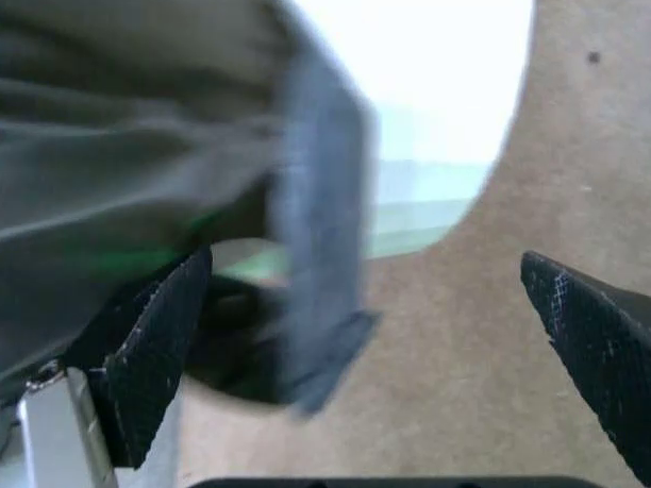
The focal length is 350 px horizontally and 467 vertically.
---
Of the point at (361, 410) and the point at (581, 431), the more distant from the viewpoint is the point at (361, 410).
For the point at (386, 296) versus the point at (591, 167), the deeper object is the point at (386, 296).
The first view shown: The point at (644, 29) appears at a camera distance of 390 millimeters.
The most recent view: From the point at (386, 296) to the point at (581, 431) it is 251 millimeters.
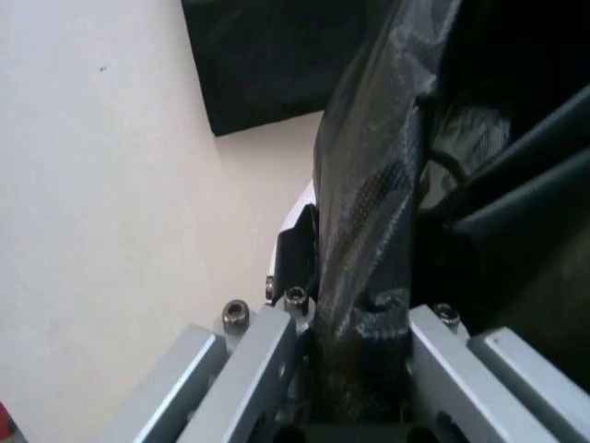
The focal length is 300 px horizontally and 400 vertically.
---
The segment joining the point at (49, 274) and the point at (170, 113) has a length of 242 millimeters.
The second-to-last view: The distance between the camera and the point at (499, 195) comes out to 446 millimeters.
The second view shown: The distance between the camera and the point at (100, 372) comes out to 484 millimeters.
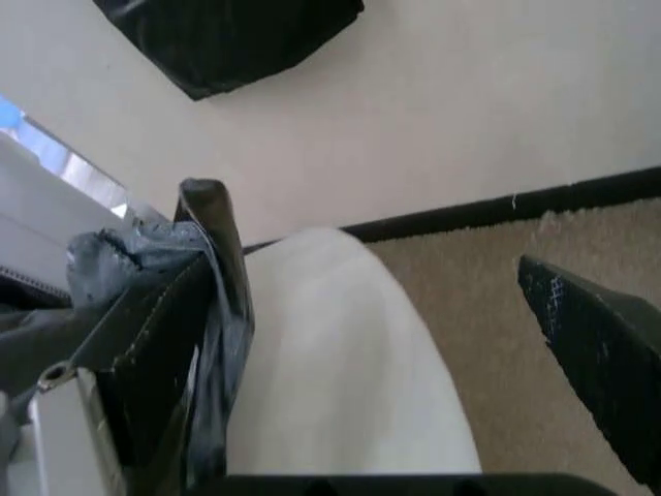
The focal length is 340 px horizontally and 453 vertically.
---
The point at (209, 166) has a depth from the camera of 655 millimeters.
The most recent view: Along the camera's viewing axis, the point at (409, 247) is 692 millimeters out.
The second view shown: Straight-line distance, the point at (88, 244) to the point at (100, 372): 178 millimeters.
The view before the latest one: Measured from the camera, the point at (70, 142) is 368 millimeters away.
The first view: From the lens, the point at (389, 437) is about 452 millimeters away.
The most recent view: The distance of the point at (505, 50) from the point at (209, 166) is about 520 millimeters.
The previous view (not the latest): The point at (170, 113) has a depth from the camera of 391 millimeters.
